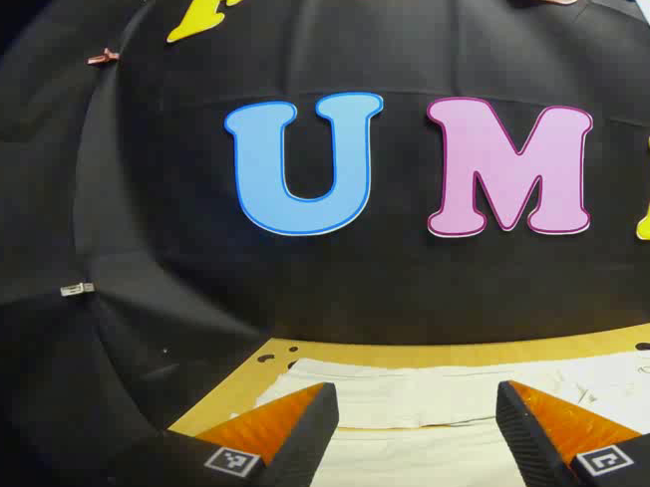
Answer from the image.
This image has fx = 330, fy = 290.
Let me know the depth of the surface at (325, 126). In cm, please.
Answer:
62.0 centimetres
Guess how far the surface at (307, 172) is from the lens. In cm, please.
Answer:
64.7 centimetres
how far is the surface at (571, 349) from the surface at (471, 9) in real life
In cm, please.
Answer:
95.6 centimetres
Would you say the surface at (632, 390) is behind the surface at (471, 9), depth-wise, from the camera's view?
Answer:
no
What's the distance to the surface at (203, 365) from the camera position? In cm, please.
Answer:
84.3 centimetres
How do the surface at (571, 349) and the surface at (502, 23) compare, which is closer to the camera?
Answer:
the surface at (502, 23)
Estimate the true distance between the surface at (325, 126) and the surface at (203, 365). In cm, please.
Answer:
79.1 centimetres
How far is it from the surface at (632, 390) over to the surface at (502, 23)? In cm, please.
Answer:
94.2 centimetres
